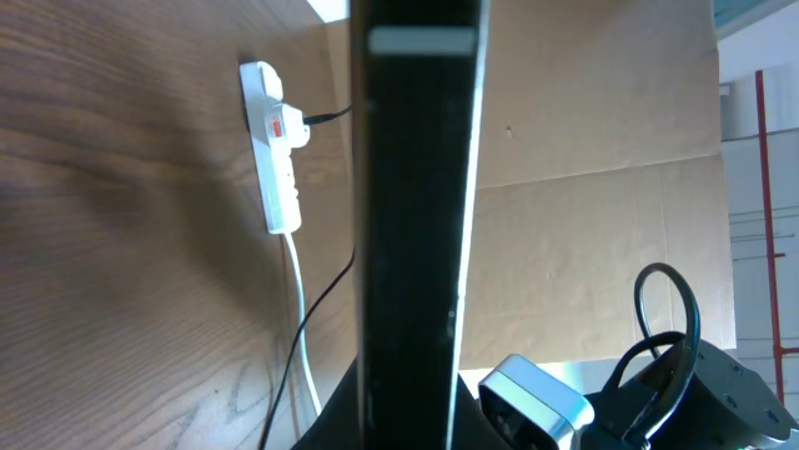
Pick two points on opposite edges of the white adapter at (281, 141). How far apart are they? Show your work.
Real size ≈ 21.3 cm
Opposite edges: (268, 64), (296, 229)
Size in the image = √((296 − 268)² + (229 − 64)²) = 167 px
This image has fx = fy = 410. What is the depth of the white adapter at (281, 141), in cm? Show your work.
Distance = focal length × real size ÷ size in the image = 410 × 21.3 ÷ 167 = 52.3 cm
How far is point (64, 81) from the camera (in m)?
0.250
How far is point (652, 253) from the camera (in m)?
0.876
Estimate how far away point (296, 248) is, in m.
0.593
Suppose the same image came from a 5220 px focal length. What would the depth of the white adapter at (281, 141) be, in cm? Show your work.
Distance = focal length × real size ÷ size in the image = 5220 × 21.3 ÷ 167 = 665.8 cm
